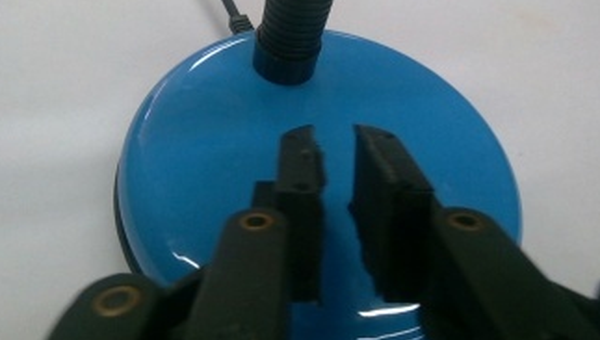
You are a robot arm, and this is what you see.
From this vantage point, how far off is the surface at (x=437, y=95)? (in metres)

0.154 metres.

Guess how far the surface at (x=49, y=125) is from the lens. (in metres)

0.150 metres.

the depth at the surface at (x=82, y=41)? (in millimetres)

180 millimetres.

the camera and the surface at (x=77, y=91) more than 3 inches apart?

Yes.

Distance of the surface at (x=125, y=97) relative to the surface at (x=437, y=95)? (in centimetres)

12.5 centimetres.

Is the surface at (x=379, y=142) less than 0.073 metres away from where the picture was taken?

No.

